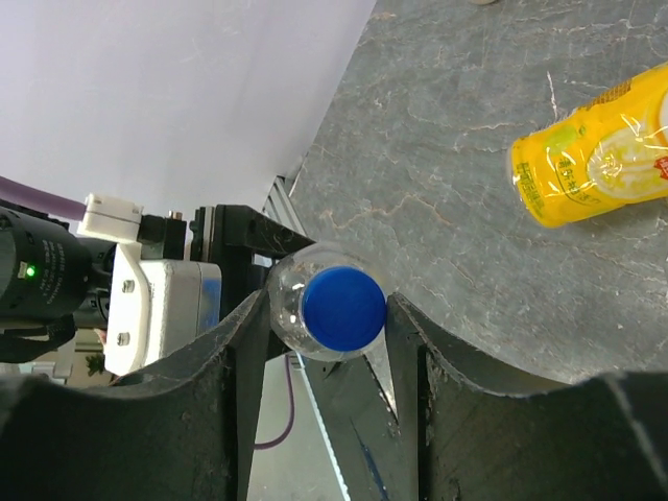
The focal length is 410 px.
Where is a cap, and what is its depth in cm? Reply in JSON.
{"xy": [344, 307], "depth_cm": 14.2}
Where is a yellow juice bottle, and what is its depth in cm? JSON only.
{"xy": [599, 161], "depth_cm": 22.7}
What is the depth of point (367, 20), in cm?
61.9
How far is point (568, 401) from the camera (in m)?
0.041
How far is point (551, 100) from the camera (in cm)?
32.3
